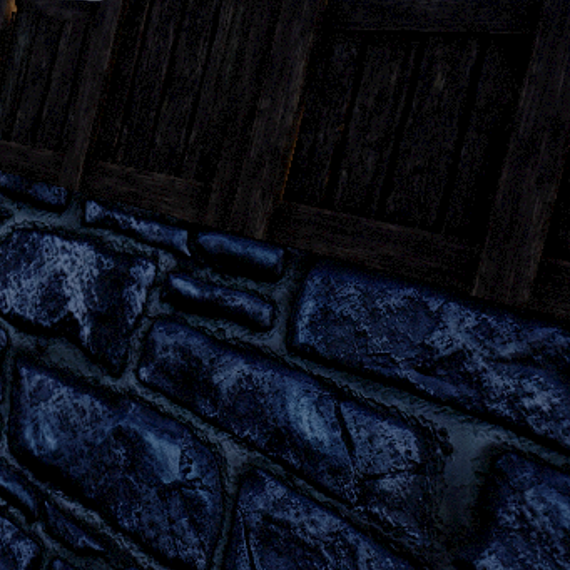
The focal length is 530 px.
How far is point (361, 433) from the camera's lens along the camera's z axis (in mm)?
1984

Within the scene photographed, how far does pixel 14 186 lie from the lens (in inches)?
114

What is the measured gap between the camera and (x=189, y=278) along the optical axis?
2333 mm

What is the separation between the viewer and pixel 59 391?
2677 millimetres

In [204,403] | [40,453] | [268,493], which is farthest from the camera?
[40,453]

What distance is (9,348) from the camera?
286cm

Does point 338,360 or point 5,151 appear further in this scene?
point 5,151

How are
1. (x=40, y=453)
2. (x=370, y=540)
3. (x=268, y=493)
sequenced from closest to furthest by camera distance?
(x=370, y=540)
(x=268, y=493)
(x=40, y=453)

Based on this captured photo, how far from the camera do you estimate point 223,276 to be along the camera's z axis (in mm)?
2255

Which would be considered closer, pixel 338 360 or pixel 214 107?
pixel 338 360

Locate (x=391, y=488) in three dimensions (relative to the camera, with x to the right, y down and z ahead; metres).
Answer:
(0.36, 0.68, 1.94)

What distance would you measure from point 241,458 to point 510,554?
3.18 ft

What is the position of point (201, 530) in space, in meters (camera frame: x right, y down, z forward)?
(-0.35, 0.98, 2.28)

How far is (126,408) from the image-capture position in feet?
8.13

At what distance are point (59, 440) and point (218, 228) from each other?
1358mm

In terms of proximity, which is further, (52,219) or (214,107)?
(52,219)

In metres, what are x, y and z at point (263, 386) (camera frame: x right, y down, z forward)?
(-0.09, 0.39, 2.16)

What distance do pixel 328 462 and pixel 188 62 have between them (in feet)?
5.78

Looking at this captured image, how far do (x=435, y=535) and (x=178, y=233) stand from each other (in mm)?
1505

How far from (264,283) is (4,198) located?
1.77 m

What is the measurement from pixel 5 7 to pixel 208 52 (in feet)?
4.95

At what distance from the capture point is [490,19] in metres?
1.72

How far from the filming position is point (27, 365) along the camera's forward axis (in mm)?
2791
